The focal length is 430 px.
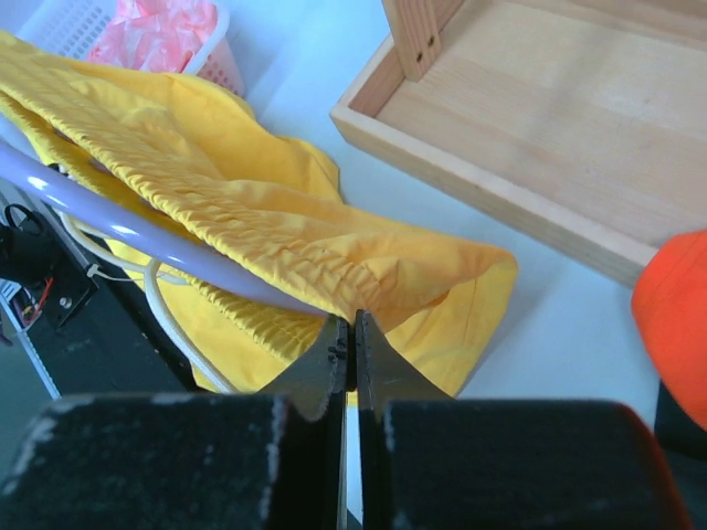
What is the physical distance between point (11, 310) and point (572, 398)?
67.5cm

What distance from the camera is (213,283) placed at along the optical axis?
0.511 ft

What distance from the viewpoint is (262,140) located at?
408mm

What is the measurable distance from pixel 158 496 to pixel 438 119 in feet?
1.48

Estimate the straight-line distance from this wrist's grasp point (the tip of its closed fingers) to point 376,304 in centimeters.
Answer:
1.5

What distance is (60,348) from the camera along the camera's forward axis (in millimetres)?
514

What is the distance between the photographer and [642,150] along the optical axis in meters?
0.36

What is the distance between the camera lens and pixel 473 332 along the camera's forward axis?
0.33 metres

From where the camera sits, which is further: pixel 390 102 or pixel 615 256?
pixel 390 102

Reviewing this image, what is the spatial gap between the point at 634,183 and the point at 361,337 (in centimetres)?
34.4

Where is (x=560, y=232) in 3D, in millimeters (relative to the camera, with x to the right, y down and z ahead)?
(154, -27, 329)

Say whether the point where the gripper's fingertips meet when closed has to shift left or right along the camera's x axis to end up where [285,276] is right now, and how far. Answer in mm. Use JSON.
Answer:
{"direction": "left", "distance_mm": 23}

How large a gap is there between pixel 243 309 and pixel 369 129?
0.29 meters

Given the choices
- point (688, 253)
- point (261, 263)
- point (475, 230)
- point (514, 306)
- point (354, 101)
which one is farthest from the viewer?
point (354, 101)

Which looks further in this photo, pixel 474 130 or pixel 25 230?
pixel 25 230

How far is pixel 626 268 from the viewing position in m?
0.31

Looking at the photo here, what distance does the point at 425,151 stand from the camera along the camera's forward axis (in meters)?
0.38

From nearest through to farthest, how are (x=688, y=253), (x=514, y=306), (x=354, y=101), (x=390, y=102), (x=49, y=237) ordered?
(x=688, y=253) < (x=514, y=306) < (x=354, y=101) < (x=390, y=102) < (x=49, y=237)

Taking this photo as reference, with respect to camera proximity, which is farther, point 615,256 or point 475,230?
point 475,230

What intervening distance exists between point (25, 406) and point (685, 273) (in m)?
0.67

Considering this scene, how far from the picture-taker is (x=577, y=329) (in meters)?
0.34

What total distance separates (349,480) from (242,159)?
1.117 feet

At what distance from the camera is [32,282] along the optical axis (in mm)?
545

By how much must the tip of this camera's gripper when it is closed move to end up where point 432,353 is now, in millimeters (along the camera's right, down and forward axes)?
(55, 46, 164)

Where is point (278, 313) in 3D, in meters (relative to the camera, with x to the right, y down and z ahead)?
(-0.030, 0.017, 0.162)

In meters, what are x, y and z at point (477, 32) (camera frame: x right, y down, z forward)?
(0.127, -0.251, 0.457)

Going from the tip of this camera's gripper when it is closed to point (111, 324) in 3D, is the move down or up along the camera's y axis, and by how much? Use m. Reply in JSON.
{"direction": "down", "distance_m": 0.049}
